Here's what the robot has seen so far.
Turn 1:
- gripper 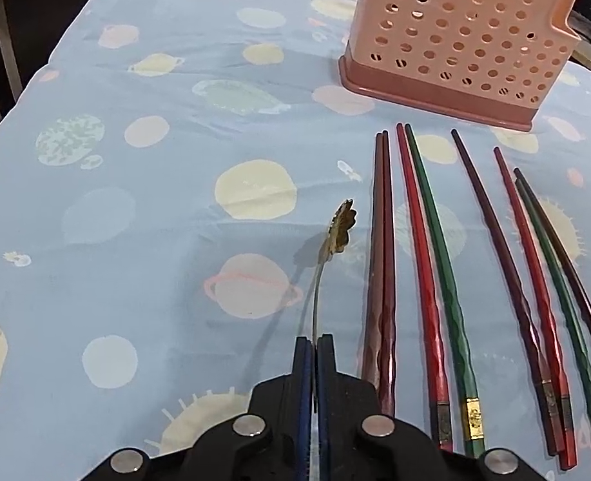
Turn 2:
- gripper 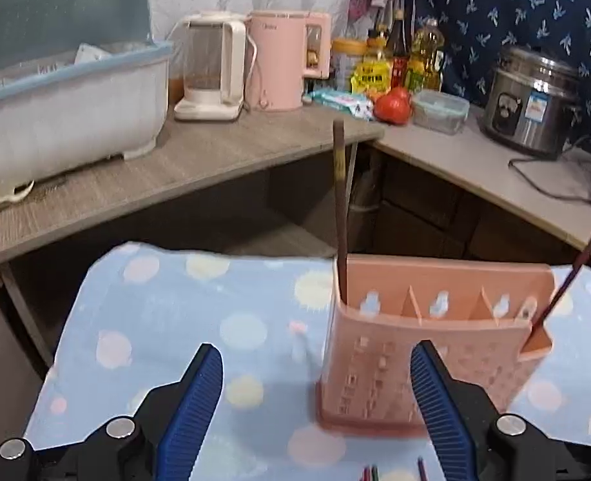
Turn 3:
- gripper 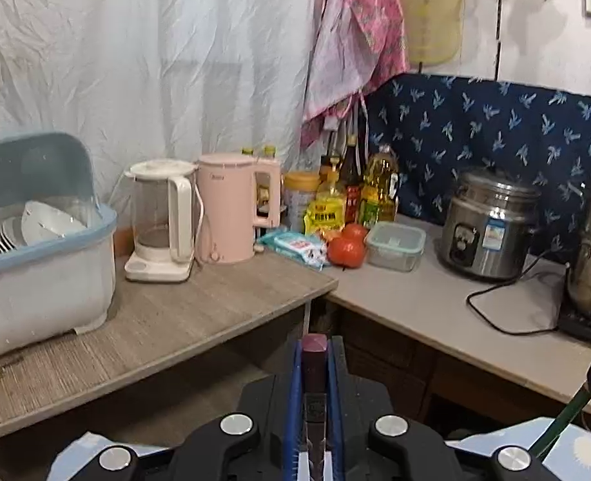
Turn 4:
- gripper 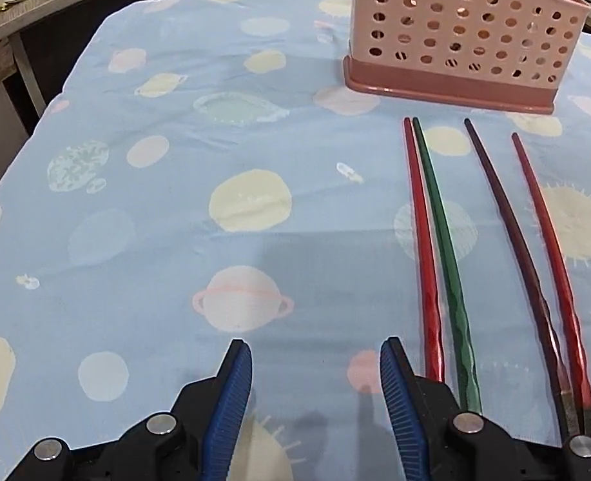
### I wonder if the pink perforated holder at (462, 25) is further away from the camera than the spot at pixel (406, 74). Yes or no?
No

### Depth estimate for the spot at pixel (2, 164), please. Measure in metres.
0.500 metres

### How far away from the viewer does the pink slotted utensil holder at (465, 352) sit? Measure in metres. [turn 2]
0.245 metres

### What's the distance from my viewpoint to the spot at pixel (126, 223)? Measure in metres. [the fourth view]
0.211 metres

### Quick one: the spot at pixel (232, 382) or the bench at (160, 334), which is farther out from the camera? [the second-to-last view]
The spot at pixel (232, 382)

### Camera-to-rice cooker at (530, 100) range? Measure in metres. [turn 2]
0.794 metres

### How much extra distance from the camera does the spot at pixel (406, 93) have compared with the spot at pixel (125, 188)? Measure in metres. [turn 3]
0.408 metres

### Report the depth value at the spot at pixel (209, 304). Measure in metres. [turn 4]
0.179 metres

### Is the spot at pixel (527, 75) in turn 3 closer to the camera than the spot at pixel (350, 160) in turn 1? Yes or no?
No

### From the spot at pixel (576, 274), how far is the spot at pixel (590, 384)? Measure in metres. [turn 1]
0.076 metres

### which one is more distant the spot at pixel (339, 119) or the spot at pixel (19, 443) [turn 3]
The spot at pixel (339, 119)

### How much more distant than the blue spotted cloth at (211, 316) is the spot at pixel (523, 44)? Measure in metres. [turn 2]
0.580 metres

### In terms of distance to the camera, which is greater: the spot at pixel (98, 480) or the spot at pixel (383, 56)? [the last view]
The spot at pixel (383, 56)

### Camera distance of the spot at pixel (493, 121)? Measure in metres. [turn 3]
1.059 metres

